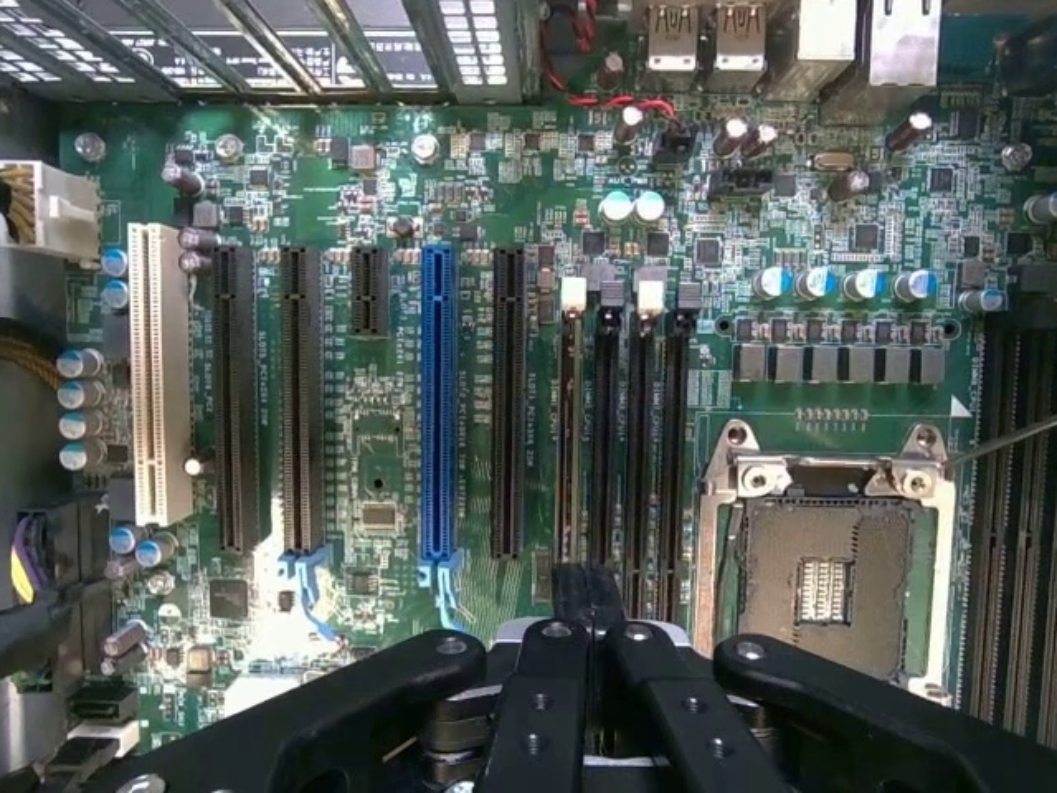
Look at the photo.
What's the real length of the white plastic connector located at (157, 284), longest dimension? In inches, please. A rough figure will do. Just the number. 3
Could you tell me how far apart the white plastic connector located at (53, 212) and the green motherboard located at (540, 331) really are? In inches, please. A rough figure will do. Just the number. 5
